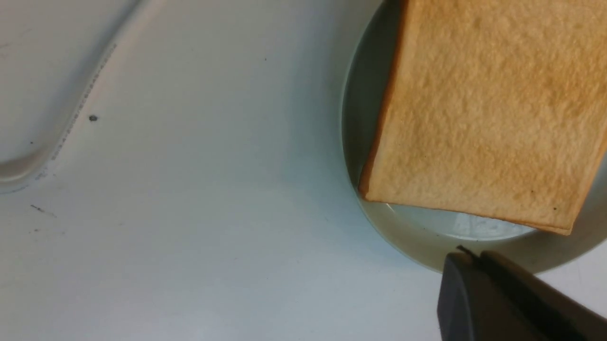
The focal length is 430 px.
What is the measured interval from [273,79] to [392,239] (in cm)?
11.1

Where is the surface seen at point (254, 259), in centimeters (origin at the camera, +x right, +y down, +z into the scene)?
(-3.0, 5.0, 25.5)

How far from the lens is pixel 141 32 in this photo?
0.218 metres

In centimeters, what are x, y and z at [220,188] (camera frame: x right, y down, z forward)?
(-4.8, 0.7, 24.2)

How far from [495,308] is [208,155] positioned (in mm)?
178

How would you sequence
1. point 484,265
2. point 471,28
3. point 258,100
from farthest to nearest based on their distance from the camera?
1. point 258,100
2. point 471,28
3. point 484,265

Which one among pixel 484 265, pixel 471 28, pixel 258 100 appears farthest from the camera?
pixel 258 100

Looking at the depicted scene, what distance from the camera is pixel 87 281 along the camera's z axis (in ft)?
0.827

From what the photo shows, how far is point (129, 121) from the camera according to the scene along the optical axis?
22.9 centimetres

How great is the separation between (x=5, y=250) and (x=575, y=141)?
31.1 cm

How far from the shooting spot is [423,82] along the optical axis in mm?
199

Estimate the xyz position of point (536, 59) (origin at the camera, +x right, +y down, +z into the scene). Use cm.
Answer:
(10.6, -5.4, 19.9)

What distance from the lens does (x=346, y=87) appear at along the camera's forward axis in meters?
0.225

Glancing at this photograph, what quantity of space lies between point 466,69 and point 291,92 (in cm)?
8.8

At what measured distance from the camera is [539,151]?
211 mm

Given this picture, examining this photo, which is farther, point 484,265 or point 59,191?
point 59,191

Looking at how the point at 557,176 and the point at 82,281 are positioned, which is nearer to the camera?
the point at 557,176

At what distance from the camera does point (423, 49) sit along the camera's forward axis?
19.5 centimetres

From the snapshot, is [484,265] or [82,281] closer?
[484,265]

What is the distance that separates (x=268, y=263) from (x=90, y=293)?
4.16 inches

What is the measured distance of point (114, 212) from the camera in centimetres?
24.2

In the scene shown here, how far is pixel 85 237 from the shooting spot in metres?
0.245

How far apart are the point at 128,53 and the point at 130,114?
31 mm
